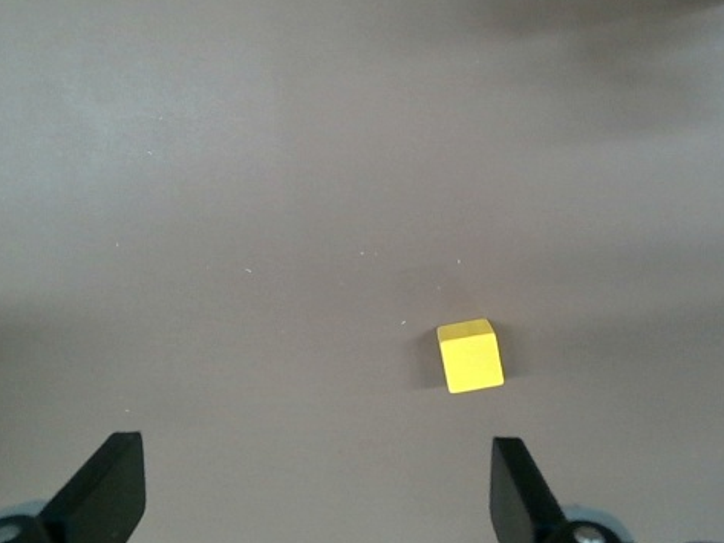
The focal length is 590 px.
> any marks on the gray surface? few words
a few tiny white specks
> Checking: how far is the yellow block at x=470, y=357 from my camera right now? In inches, please. Answer in a sentence.
Its depth is about 20.7 inches.
> How far back from the lens is the spot at pixel x=686, y=433? In inches, please. Tell me briefly.
About 22.8 inches.
> Is the spot at pixel x=366, y=136 out past 9 inches from the camera?
Yes.
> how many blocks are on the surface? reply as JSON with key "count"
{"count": 1}
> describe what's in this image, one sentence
A small yellow block sits on a plain gray surface, with two black gripper fingers showing at the bottom corners.
